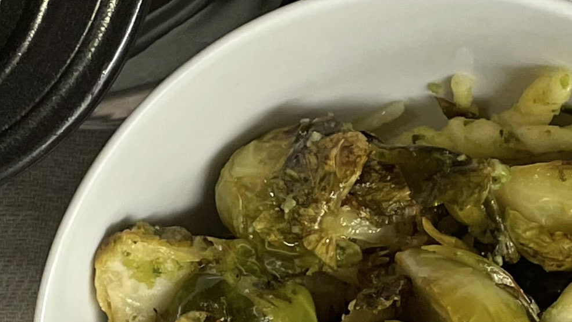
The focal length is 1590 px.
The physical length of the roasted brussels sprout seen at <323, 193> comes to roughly 4 cm.
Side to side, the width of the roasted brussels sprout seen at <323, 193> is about 3 cm.
